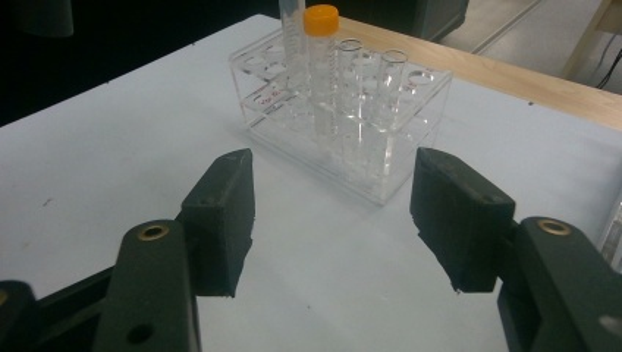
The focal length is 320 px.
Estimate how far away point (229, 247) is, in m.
0.077
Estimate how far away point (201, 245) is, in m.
0.075
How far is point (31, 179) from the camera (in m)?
0.279
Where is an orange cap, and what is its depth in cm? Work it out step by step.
Location: (320, 16)
Endpoints: (304, 20), (338, 20)
Size in the image = 338 - 304 = 34 px
Real size ~ 1.9 cm
Distance from the camera = focal length * real size / size in the image = 320 * 1.9 / 34 = 17.9 cm
